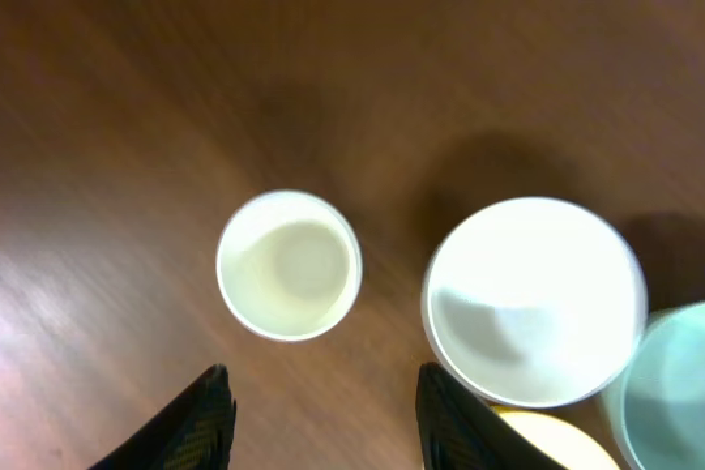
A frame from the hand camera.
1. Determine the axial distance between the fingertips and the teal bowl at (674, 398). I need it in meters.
0.130 meters in the pointing direction.
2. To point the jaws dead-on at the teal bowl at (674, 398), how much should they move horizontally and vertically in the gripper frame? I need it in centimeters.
It's 22.7 centimeters right and 14.5 centimeters down in the gripper's frame.
